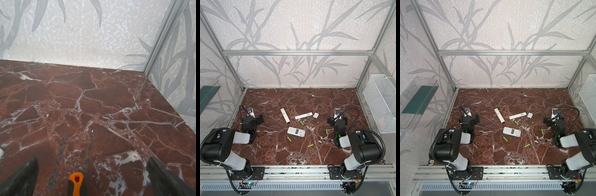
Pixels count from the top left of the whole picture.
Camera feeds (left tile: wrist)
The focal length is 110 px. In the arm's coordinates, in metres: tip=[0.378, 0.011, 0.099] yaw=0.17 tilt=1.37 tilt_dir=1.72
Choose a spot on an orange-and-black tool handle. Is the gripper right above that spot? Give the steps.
Orange-and-black tool handle: pixel (76, 181)
Spot straight below the gripper: (83, 189)
Error right in the image ≈ -0.010 m
Error up in the image ≈ 0.009 m
Image right, in the arm's axes = (cos(yaw), sin(yaw)) = (cos(0.17), sin(0.17)) = (0.986, 0.169)
Image up, in the arm's axes = (-sin(yaw), cos(yaw)) = (-0.169, 0.986)
Move = error right × image right + error up × image up = -0.010 × (0.986, 0.169) + 0.009 × (-0.169, 0.986) = (-0.011, 0.007) m
New position = tip + move = (0.378, 0.011) + (-0.011, 0.007) = (0.367, 0.018) m
Length of the move = √((-0.011)² + 0.007²) = 0.013 m
Lined up (within 0.02 m)? 0.013 < 0.02, so yes
